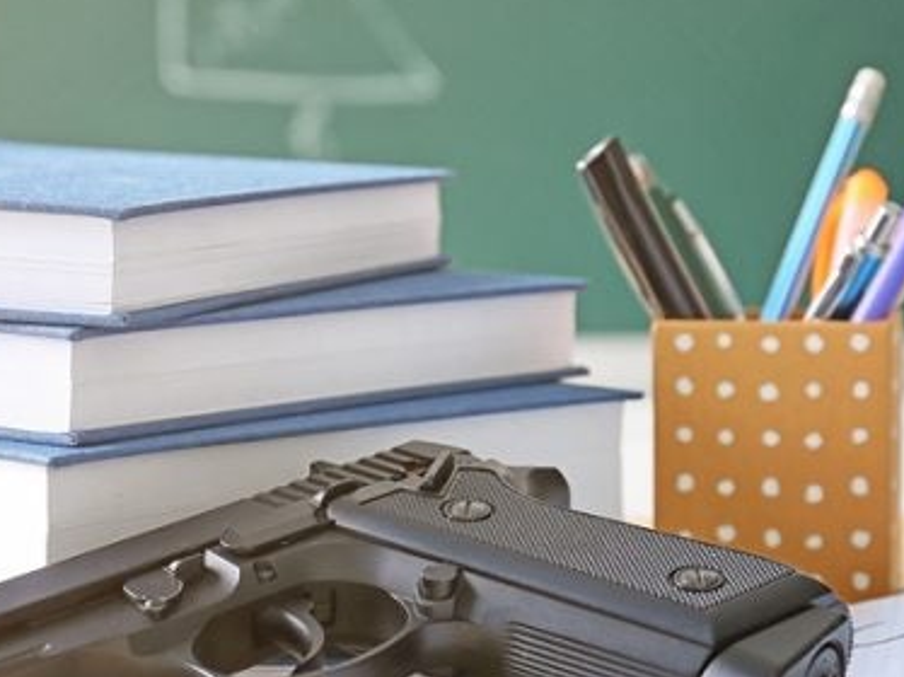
<question>Give the depth of the black marker seen at (639, 235) relative to the camera.
a. 0.318 m b. 0.973 m c. 0.461 m d. 0.670 m</question>
<answer>b. 0.973 m</answer>
<question>What's the range from the camera to the teal pen seen at (823, 192)?
a. 0.985 m b. 0.458 m</question>
<answer>a. 0.985 m</answer>
<question>Give the depth of the blue hardcover book seen at (37, 501) relative to the camera.
a. 1.688 m b. 0.838 m c. 3.397 m</question>
<answer>b. 0.838 m</answer>
<question>Of the pencil holder cup seen at (784, 443) and the surface at (697, 663), which lies nearer to the camera?
a. the surface at (697, 663) b. the pencil holder cup seen at (784, 443)</question>
<answer>a. the surface at (697, 663)</answer>
<question>Let me know the depth of the surface at (242, 274).
a. 1.487 m b. 0.542 m c. 0.898 m d. 0.327 m</question>
<answer>c. 0.898 m</answer>
<question>how far away is the surface at (769, 513) from the camera in this shot
a. 0.958 m b. 1.633 m</question>
<answer>a. 0.958 m</answer>
<question>dist the black marker seen at (639, 235) to the surface at (242, 274)?
a. 0.132 m b. 0.034 m c. 0.067 m</question>
<answer>a. 0.132 m</answer>
